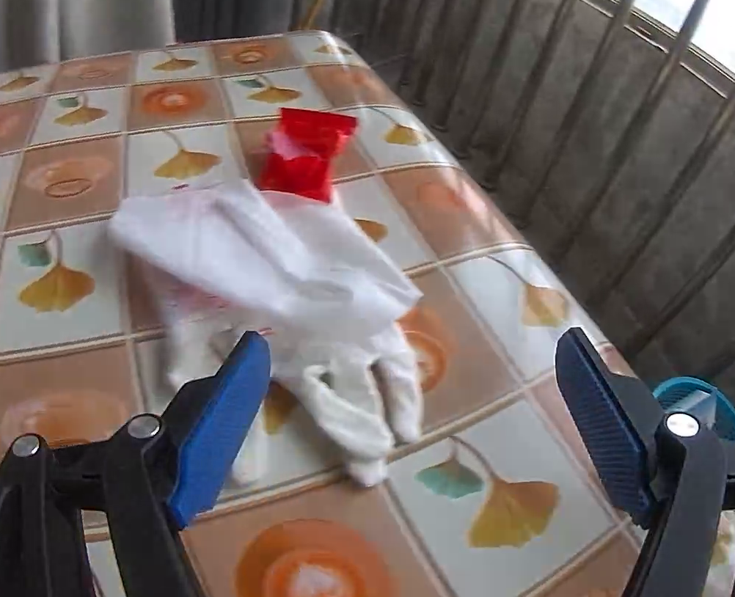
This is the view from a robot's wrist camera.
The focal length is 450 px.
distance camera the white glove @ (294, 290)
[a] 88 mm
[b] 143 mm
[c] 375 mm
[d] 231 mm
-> [d] 231 mm
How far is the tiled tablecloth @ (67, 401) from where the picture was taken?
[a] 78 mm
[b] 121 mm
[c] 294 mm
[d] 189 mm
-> [d] 189 mm
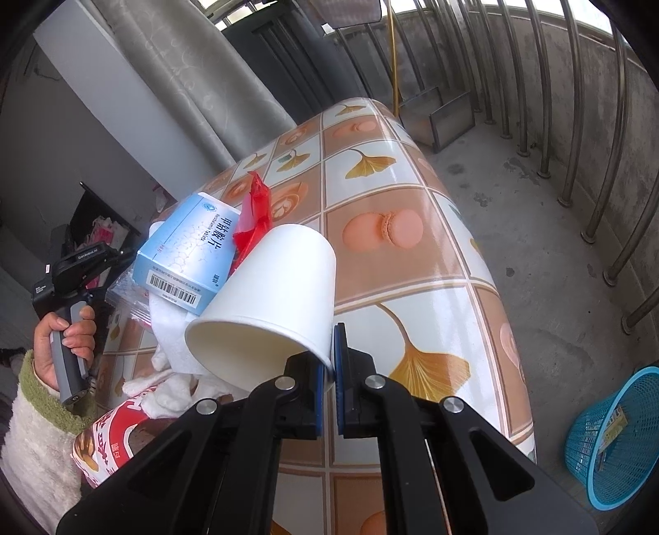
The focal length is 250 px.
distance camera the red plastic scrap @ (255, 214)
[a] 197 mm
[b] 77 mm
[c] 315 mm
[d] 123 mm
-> [a] 197 mm
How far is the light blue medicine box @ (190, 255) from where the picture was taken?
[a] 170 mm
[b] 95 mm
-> [a] 170 mm
